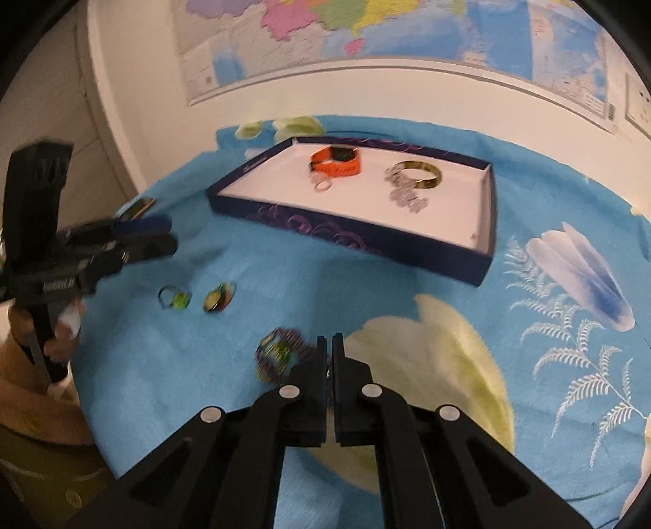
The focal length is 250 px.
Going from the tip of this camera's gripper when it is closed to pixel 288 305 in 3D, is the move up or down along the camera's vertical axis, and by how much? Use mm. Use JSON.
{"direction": "up", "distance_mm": 20}

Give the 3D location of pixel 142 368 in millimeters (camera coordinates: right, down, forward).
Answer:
(-144, 68, 146)

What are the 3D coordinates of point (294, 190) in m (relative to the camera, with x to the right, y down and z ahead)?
(-0.038, -0.108, 0.279)

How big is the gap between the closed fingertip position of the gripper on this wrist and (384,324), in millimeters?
42

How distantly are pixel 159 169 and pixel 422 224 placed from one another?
1120 millimetres

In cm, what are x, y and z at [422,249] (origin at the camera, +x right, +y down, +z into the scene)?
(6.6, -2.2, 16.1)

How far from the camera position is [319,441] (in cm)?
6.4

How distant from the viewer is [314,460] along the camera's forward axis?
0.337 feet

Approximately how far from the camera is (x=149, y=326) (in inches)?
6.82

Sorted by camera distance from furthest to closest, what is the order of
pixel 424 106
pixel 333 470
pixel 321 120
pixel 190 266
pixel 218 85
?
pixel 218 85 > pixel 321 120 > pixel 424 106 > pixel 190 266 > pixel 333 470

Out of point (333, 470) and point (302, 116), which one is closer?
point (333, 470)

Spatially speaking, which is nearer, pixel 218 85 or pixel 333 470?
pixel 333 470

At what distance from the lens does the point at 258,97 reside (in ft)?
1.349

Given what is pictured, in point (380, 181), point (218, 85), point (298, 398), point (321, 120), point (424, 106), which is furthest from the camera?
point (218, 85)

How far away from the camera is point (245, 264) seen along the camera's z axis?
0.676 ft

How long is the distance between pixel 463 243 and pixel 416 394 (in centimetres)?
13.4

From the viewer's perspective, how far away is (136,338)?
16.6 centimetres

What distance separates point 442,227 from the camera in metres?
0.204

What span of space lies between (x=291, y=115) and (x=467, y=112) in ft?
1.074

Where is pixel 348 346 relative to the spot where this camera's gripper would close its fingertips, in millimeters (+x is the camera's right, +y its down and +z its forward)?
(11, 2, 16)

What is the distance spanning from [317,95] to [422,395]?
473mm

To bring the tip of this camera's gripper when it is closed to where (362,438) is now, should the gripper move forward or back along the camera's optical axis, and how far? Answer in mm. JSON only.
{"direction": "back", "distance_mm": 65}

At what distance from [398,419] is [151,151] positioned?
120.3 centimetres

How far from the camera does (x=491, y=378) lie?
4.47 inches

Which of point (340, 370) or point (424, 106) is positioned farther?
point (424, 106)

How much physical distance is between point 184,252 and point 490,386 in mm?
288

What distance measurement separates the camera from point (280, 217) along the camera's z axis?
21.7cm
